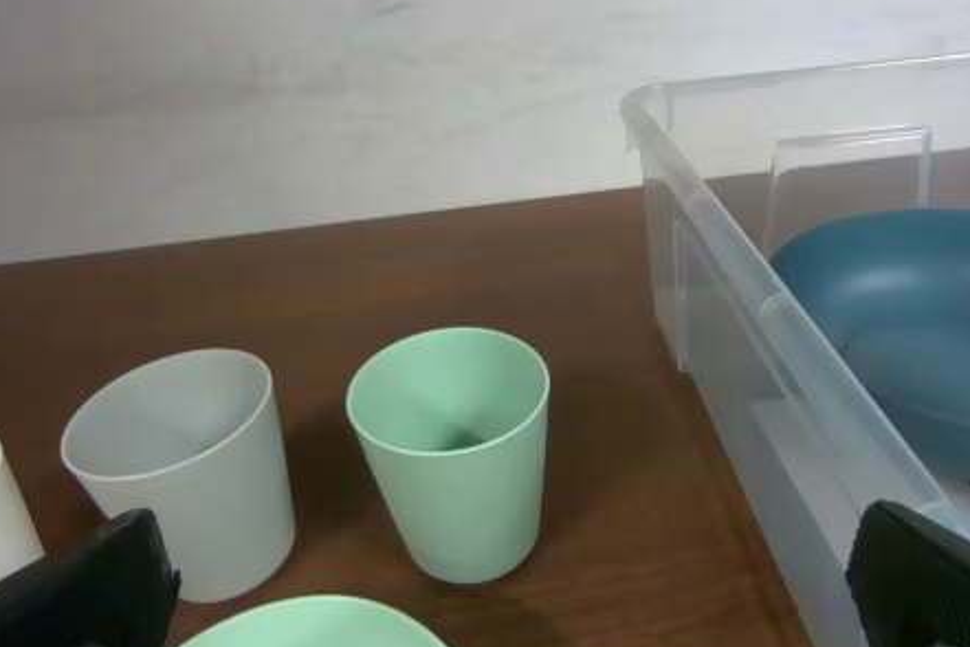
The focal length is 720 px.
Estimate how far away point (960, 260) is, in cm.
40.9
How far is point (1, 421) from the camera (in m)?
0.420
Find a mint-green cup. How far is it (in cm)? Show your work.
Position in the image: (452, 390)
Edge pixels: (448, 329), (448, 579)
Apparent span = 579 - 329 = 250 px
True span ≈ 10.1 cm
Depth = focal length * true span / apparent span = 720 * 10.1 / 250 = 29.1 cm
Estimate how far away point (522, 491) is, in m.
0.266
